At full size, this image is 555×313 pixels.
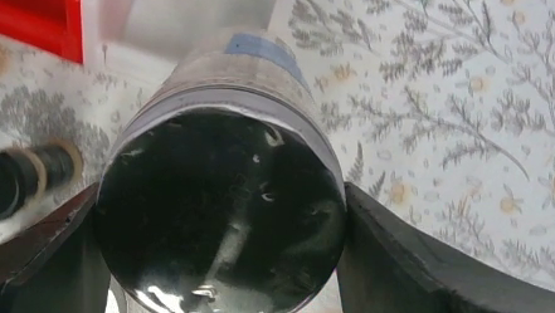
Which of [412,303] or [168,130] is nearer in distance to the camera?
[412,303]

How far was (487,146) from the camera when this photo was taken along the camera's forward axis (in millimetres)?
407

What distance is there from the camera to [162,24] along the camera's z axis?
15.18 inches

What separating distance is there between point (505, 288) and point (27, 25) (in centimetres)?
34.4

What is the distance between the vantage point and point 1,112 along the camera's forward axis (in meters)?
0.391

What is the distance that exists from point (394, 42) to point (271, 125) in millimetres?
305

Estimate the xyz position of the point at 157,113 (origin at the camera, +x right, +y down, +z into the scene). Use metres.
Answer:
(-0.026, -0.009, 0.116)

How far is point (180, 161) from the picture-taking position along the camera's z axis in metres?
0.115

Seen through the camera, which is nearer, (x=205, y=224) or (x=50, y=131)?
(x=205, y=224)

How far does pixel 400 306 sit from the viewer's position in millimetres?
87

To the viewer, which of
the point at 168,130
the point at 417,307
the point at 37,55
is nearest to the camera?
the point at 417,307

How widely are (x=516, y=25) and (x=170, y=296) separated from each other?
35.6 cm

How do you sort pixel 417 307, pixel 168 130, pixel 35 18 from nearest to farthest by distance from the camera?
pixel 417 307
pixel 168 130
pixel 35 18

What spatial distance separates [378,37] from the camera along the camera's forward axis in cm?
39.5

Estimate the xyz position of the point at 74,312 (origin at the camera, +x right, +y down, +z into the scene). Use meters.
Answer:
(-0.037, 0.029, 0.098)

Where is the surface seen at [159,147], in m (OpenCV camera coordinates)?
(-0.025, -0.002, 0.114)

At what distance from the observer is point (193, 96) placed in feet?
0.389

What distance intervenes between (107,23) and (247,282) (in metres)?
0.264

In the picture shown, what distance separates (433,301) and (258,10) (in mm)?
339

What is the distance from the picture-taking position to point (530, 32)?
0.398 m

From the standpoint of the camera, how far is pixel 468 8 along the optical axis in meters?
0.395

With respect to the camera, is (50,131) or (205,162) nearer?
(205,162)

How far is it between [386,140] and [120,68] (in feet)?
0.643
